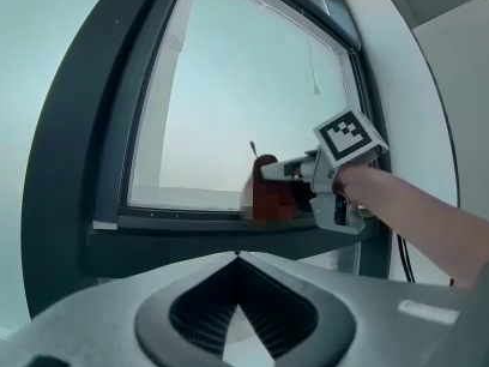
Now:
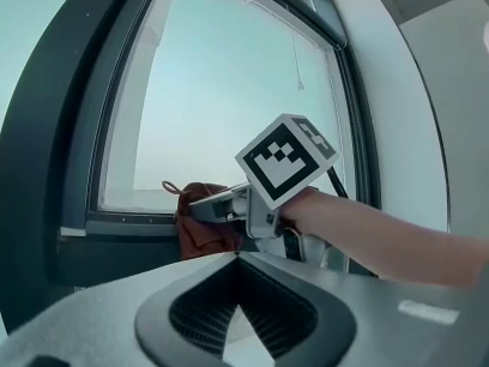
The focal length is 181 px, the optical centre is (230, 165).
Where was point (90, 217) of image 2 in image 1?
[121, 212]
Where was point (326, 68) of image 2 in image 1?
[340, 72]
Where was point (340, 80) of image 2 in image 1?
[354, 84]
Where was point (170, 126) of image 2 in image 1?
[193, 128]
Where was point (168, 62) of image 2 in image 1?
[190, 68]
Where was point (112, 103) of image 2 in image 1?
[141, 106]
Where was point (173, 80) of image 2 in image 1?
[195, 85]
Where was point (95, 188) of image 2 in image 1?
[125, 185]
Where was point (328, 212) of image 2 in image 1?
moved
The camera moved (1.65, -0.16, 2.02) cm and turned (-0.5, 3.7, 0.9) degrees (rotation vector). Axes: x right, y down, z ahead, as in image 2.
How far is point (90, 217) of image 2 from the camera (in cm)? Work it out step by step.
Same point in image 1: (121, 212)
Lens distortion: too large to triangulate
Estimated depth: about 20.0 cm
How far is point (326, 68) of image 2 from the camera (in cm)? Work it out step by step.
Same point in image 1: (340, 72)
Lens distortion: too large to triangulate
Estimated depth: about 72.5 cm
